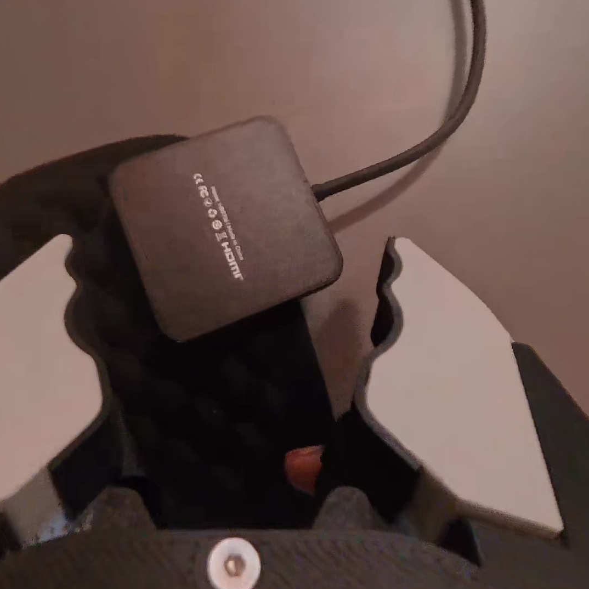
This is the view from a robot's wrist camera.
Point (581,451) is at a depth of 3.0 in.
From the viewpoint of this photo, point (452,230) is 6.8 in away.
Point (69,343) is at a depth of 3.2 in.
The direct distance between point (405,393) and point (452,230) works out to 4.3 in.
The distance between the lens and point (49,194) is 5.8 in.
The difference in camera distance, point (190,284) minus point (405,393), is 1.8 in.
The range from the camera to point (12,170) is 6.5 in.
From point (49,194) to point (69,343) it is 3.7 in.
